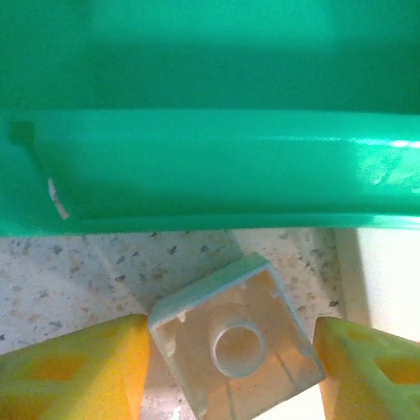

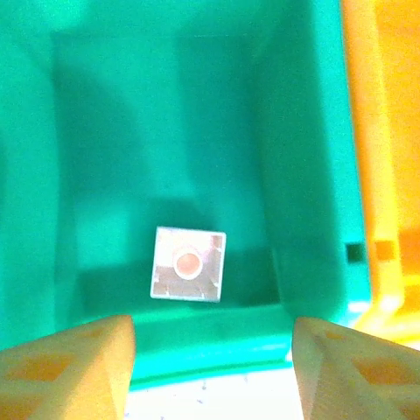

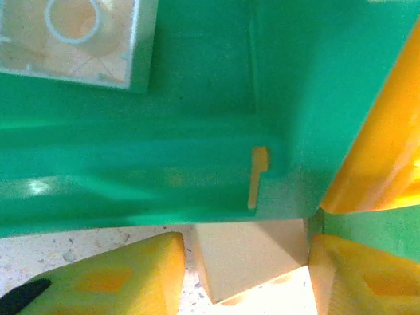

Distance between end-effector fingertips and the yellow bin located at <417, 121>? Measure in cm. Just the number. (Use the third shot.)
6.5

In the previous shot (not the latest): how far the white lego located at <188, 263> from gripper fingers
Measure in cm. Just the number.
6.3

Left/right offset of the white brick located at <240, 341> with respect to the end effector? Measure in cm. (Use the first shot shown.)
right: 0.2

